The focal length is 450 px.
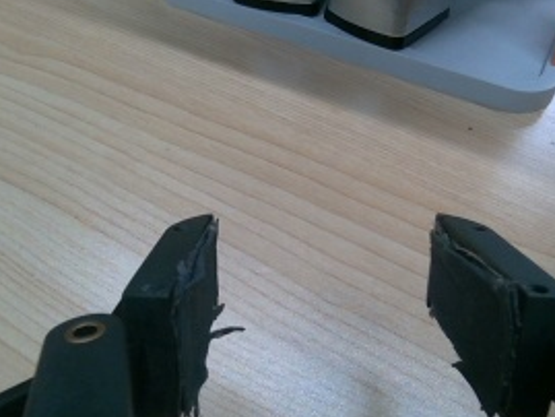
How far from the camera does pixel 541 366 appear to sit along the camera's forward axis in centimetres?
7.0

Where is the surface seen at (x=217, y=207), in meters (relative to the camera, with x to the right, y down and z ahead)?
(-0.024, 0.000, 0.181)

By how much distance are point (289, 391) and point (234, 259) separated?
52mm

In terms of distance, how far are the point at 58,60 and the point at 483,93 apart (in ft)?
0.728

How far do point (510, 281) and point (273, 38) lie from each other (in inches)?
8.60

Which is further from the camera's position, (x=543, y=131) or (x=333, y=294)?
(x=543, y=131)

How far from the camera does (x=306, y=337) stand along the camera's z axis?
0.146 meters

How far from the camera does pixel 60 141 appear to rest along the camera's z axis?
8.16 inches

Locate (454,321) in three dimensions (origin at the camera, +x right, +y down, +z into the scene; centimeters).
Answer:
(3.6, 2.3, 8.8)

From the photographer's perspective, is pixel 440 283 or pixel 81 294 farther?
pixel 81 294

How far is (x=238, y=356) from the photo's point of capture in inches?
5.61

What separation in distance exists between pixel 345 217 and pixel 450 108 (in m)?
0.087

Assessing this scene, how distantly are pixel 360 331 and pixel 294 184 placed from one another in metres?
0.068

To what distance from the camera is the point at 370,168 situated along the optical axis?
193 millimetres

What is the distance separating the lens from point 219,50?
25.0cm

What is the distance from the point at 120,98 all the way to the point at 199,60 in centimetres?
4.7

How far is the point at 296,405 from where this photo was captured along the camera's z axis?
5.22 inches

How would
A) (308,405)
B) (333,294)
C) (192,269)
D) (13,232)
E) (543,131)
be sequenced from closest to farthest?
(192,269) → (308,405) → (333,294) → (13,232) → (543,131)

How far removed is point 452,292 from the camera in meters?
0.089

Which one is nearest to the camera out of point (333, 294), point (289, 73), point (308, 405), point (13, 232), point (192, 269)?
point (192, 269)

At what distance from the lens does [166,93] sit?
0.227 metres

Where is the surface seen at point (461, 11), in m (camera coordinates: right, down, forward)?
(0.104, -0.112, 0.255)

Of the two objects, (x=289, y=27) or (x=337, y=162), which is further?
(x=289, y=27)
